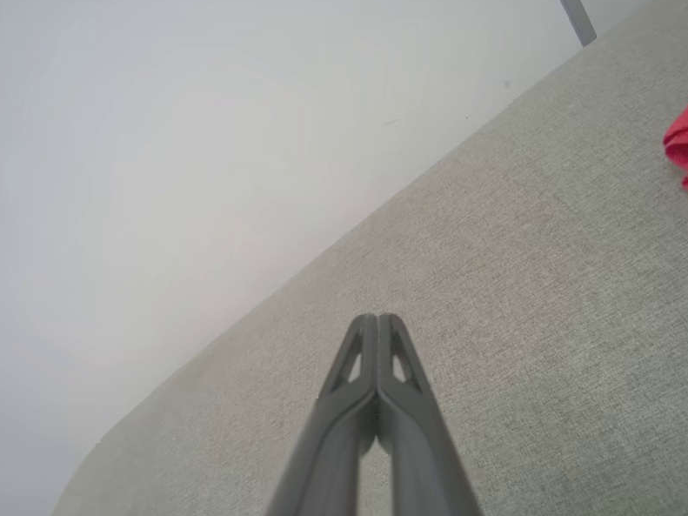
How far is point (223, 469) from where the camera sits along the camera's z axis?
32.2cm

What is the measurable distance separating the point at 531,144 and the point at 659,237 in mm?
145

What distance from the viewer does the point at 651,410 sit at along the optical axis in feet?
0.506

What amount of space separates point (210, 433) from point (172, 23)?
16.34 inches

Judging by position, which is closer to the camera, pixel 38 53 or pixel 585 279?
pixel 585 279

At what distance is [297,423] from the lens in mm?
291

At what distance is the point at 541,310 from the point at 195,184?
448 mm

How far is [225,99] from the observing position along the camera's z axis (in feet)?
1.645

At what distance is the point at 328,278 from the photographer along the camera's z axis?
1.319 feet

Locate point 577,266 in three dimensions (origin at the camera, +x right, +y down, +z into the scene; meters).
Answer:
(0.119, 0.005, 0.211)

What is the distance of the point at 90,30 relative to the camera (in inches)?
17.91

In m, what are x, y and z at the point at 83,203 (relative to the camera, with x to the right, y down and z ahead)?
(-0.316, -0.067, 0.539)

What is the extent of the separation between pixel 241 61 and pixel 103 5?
14.4 centimetres

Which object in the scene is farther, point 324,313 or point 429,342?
point 324,313

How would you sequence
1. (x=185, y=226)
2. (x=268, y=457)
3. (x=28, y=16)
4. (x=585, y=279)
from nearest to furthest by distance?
(x=585, y=279)
(x=268, y=457)
(x=28, y=16)
(x=185, y=226)

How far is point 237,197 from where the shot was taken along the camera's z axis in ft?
1.806

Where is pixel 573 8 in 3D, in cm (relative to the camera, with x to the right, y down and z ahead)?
(27.8, -30.3, 49.2)

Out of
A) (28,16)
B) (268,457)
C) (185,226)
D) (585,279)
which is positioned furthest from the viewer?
(185,226)

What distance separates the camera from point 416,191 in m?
0.391

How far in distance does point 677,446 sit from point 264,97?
1.604 ft

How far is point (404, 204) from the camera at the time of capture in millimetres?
392

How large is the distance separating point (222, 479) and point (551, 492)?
0.776 feet

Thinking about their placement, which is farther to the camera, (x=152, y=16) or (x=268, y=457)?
(x=152, y=16)
